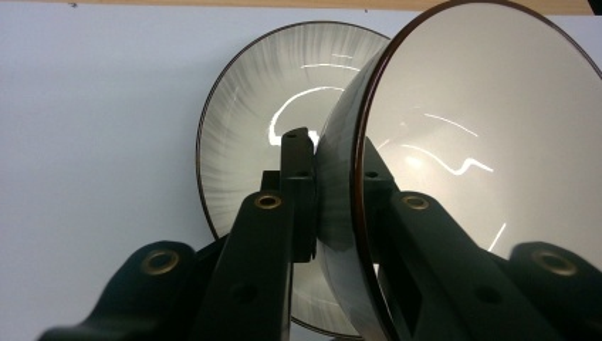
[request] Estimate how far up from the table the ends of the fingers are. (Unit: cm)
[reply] 8.0 cm
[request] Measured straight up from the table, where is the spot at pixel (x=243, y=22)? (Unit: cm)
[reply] 0.0 cm
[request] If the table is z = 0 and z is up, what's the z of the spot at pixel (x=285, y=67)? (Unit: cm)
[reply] 1.7 cm
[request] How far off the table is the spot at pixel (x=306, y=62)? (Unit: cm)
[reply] 1.7 cm
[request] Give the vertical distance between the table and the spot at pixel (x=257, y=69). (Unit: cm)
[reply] 2.3 cm
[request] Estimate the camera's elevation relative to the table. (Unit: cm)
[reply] 17.5 cm
